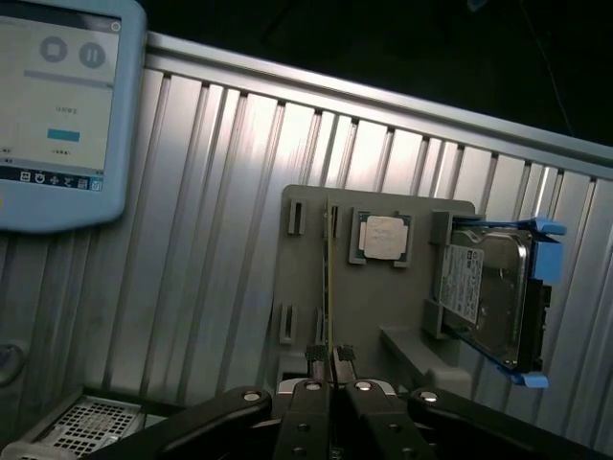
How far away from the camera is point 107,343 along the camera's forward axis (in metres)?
0.390

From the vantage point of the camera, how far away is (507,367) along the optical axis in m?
0.270

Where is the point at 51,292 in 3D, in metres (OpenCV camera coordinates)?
(-0.261, 0.060, 0.384)

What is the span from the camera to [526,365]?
26.0 centimetres

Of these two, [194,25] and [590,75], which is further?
[590,75]

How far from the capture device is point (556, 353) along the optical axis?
428mm

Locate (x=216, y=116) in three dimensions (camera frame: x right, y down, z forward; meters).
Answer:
(-0.091, -0.122, 0.389)

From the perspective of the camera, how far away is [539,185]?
0.416m

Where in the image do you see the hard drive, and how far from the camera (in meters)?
[484,292], 0.300 meters

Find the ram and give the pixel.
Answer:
(328, 279)

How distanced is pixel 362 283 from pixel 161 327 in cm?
21.5

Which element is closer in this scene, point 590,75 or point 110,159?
point 110,159

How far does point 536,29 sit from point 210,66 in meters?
1.324

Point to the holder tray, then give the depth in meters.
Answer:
[384,316], 0.401 meters

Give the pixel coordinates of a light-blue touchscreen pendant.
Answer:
(56,104)

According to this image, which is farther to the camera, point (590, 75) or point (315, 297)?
point (590, 75)

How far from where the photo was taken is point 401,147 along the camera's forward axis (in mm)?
402

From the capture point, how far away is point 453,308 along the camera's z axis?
0.349 meters

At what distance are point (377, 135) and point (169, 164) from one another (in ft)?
0.721

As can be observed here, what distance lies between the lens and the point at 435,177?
40.7 cm

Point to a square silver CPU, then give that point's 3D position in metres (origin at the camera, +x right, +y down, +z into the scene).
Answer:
[386, 237], at (0.082, 0.002, 0.384)

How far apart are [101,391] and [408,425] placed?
0.403 metres
